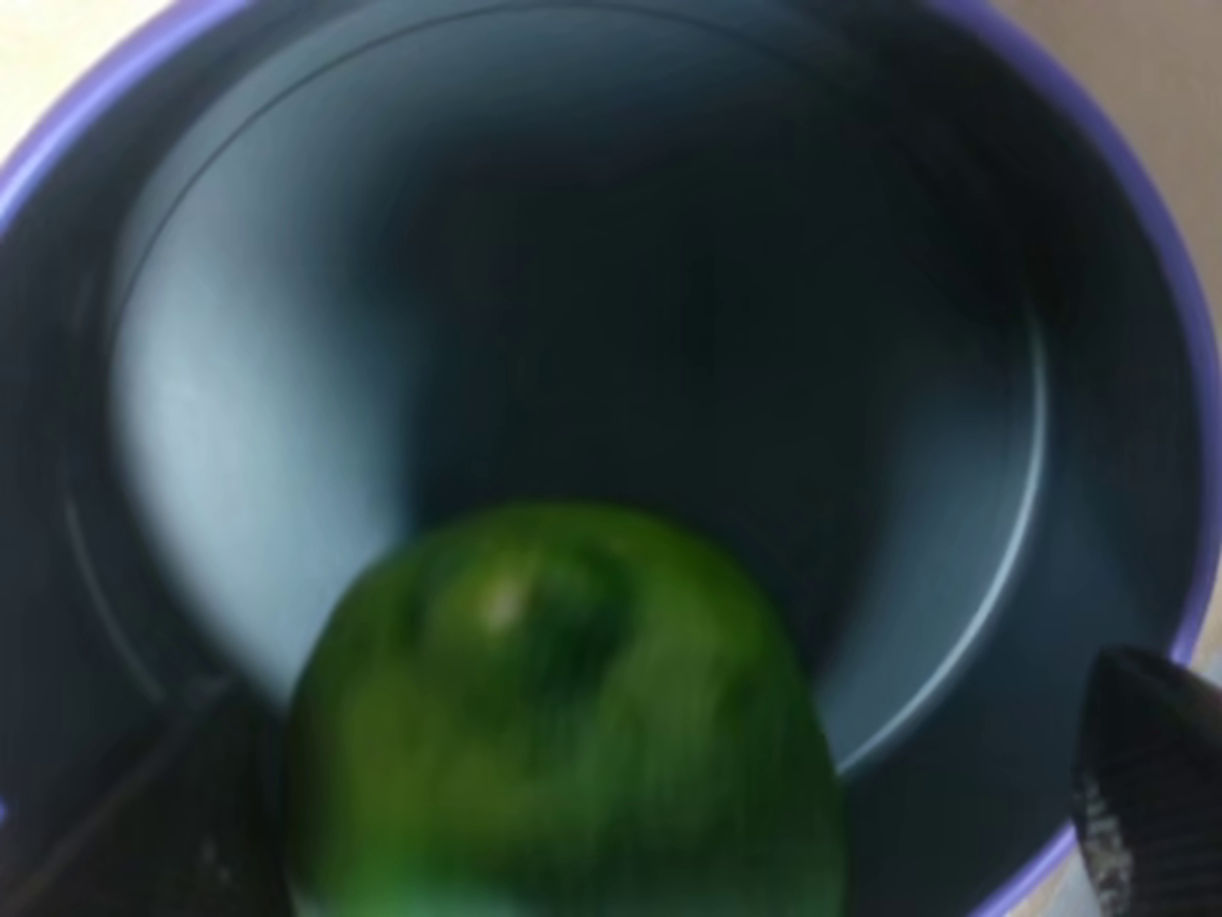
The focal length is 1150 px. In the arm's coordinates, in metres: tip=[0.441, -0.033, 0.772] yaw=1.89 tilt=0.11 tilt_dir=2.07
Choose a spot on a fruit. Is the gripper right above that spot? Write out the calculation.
Fruit: at (564, 726)
Spot straight below the gripper: (652, 748)
Gap right in the image ≈ -0.010 m
Gap up in the image ≈ 0.012 m
Image right, in the arm's axes = (cos(yaw), sin(yaw)) = (cos(1.89), sin(1.89)) = (-0.314, 0.949)
Image up, in the arm's axes = (-sin(yaw), cos(yaw)) = (-0.949, -0.314)
Move = gap right × image right + gap up × image up = -0.010 × (-0.314, 0.949) + 0.012 × (-0.949, -0.314) = (-0.008, -0.013) m
New position = tip + move = (0.441, -0.033) + (-0.008, -0.013) = (0.433, -0.046) m
Length of the move = √((-0.008)² + (-0.013)²) = 0.015 m
Lined up (within 0.02 m)? 0.015 < 0.02, so yes
